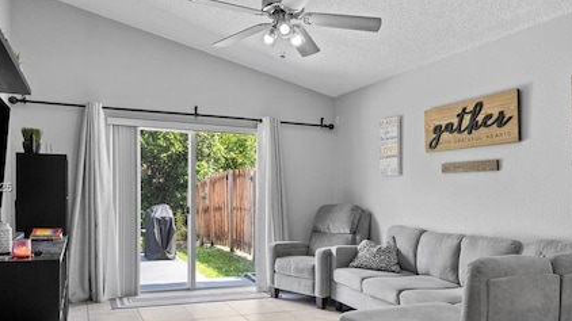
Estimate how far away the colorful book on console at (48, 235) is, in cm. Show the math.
Edge pixels: (29, 234), (63, 235)
True size ~ 26.9 cm
Size in the image = sqrt((63 - 29)**2 + (235 - 234)**2) = 34 px
Focal length ~ 490 px
Depth = focal length * true size / size in the image = 490 * 26.9 / 34 = 387.7 cm
